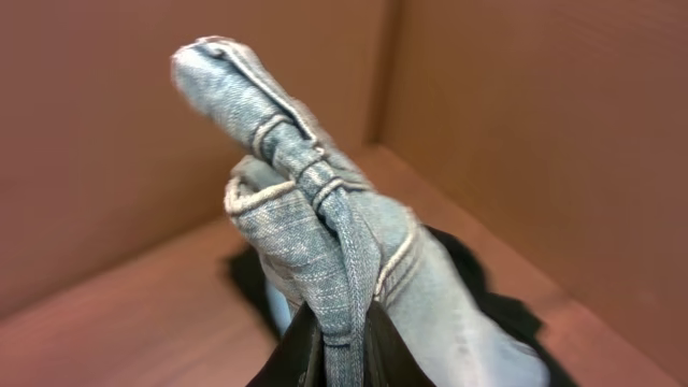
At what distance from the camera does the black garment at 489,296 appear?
447mm
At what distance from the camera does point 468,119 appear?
485mm
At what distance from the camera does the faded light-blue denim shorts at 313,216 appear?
88mm
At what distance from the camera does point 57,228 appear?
387mm
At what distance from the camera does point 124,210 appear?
428mm
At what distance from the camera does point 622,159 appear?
358mm
